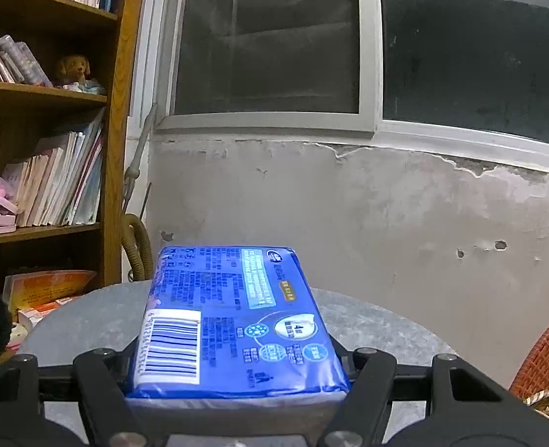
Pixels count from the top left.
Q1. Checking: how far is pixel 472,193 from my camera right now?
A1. The depth of pixel 472,193 is 0.888m.

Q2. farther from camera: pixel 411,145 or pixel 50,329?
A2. Of pixel 411,145 and pixel 50,329, the more remote from the camera is pixel 411,145.

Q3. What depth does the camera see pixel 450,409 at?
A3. From the lens, pixel 450,409 is about 0.062m away.

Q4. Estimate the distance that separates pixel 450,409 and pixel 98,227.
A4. The segment joining pixel 450,409 and pixel 98,227 has a length of 0.937m.

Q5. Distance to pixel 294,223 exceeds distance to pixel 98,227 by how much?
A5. From the camera, pixel 294,223 is more distant than pixel 98,227 by 0.253m.

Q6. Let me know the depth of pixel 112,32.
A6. The estimated depth of pixel 112,32 from the camera is 0.836m.

